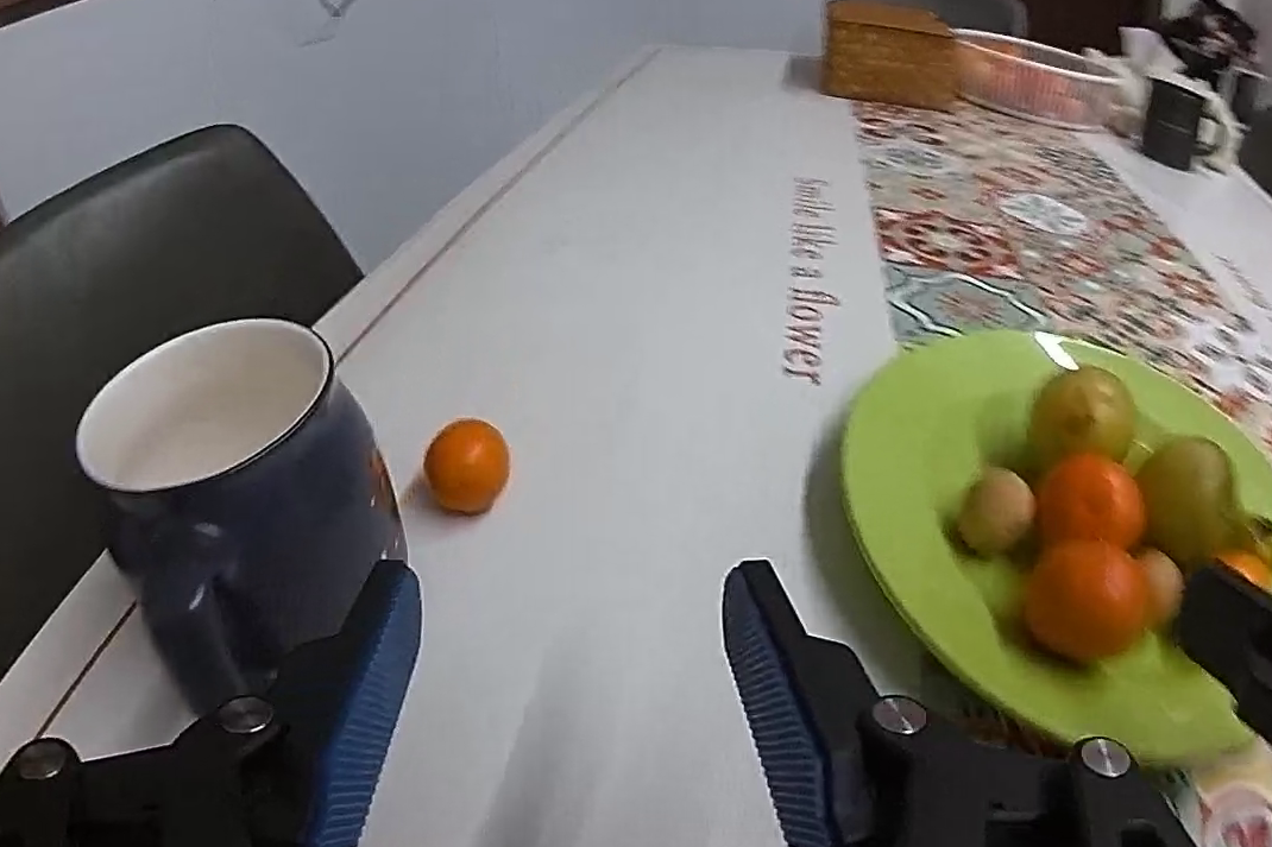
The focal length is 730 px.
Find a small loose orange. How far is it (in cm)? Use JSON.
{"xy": [467, 466], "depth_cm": 24.9}
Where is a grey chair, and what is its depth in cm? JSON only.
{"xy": [105, 297], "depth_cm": 31.8}
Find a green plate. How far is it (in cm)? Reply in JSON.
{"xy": [937, 404], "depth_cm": 27.1}
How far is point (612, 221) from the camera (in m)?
0.47
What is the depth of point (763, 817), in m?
0.16
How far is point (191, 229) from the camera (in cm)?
36.9
